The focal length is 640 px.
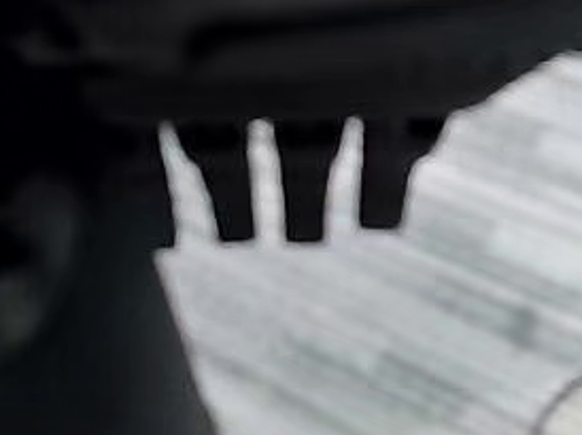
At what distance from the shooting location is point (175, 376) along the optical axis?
0.285 feet

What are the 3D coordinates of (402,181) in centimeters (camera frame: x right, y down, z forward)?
(2.2, -0.7, 12.7)

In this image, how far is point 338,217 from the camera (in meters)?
0.601

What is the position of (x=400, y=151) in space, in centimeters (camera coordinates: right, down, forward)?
(2.0, -1.2, 11.5)

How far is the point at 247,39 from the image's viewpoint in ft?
0.200

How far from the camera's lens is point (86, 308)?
0.239ft

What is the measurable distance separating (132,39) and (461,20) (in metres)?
0.030

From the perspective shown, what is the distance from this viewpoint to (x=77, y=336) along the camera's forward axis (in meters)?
0.072

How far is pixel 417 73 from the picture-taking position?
65 millimetres

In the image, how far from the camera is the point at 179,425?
87mm

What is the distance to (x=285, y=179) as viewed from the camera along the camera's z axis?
121mm

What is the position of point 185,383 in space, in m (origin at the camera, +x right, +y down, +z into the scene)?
(-0.015, 0.024, 0.090)

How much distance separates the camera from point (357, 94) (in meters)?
0.068
